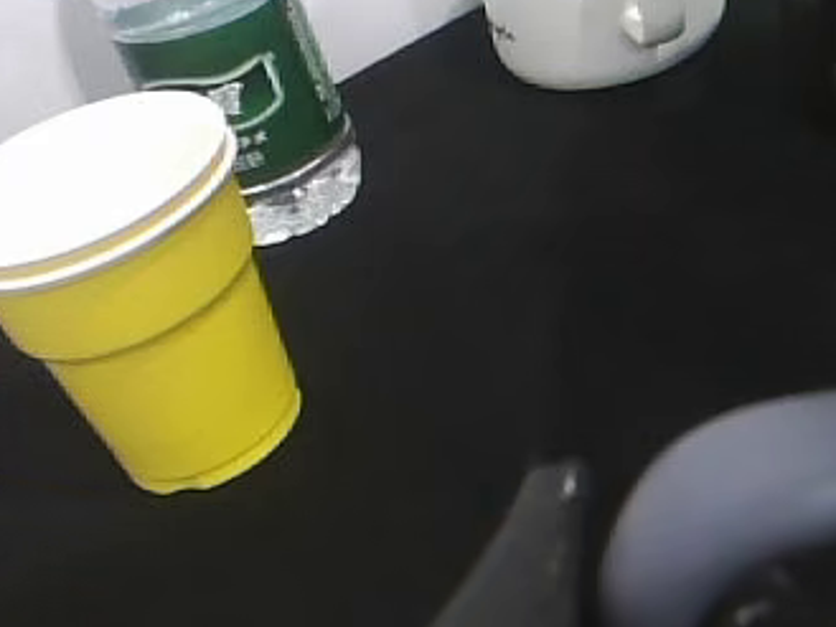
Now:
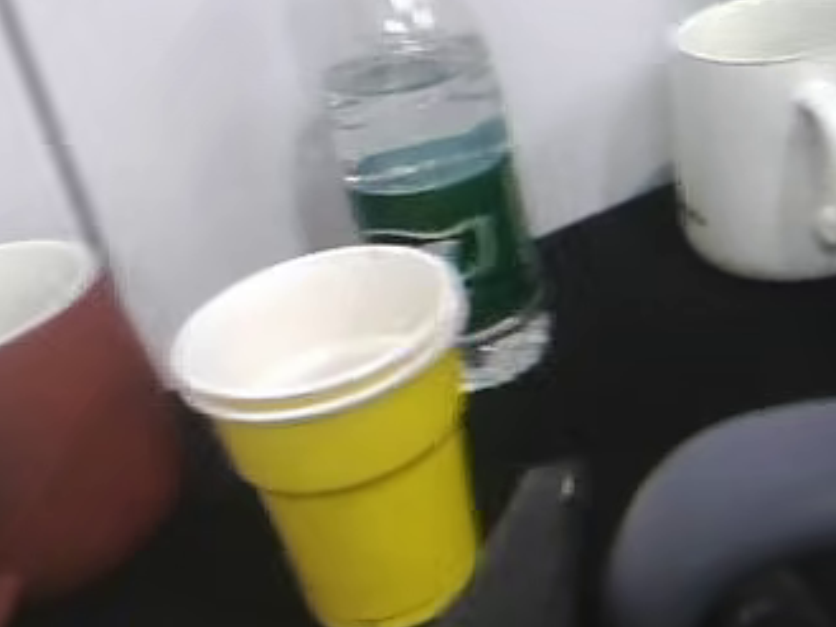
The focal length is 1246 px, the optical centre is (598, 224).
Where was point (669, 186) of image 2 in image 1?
[480, 6]
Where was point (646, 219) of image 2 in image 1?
[456, 42]
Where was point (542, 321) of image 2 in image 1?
[353, 158]
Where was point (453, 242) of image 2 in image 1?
[238, 84]
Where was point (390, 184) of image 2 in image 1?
[160, 31]
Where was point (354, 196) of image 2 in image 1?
[122, 48]
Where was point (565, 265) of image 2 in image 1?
[376, 100]
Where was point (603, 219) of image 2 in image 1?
[414, 49]
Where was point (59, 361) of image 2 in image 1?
out of view
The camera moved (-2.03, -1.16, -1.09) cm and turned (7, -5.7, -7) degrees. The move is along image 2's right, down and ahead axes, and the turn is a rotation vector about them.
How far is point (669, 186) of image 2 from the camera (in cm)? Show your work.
Same point in image 1: (480, 6)
Lens distortion: small
Without the rotation = (480, 6) rotated by (-7, 5.7, 7) degrees = (623, 156)
Shift in x = 623 - 669 = -46 px
Pixels from centre = 623 - 598 = 25 px
Depth = (focal length * move right - pixels from centre * move ahead) / shift = (1246 * (-2.03) - 25 * (-1.09)) / (-46) = (-2529.38 - (-27.25)) / (-46) = -2502.13 / (-46) = 54.4 cm
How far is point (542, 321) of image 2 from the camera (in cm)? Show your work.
Same point in image 1: (353, 158)
Lens distortion: small
Without the rotation = (353, 158) rotated by (-7, 5.7, 7) degrees = (480, 289)
Shift in x = 480 - 542 = -62 px
Pixels from centre = 480 - 598 = -118 px
Depth = (focal length * move right - pixels from centre * move ahead) / shift = (1246 * (-2.03) - (-118) * (-1.09)) / (-62) = (-2529.38 - 128.62) / (-62) = -2658 / (-62) = 42.9 cm
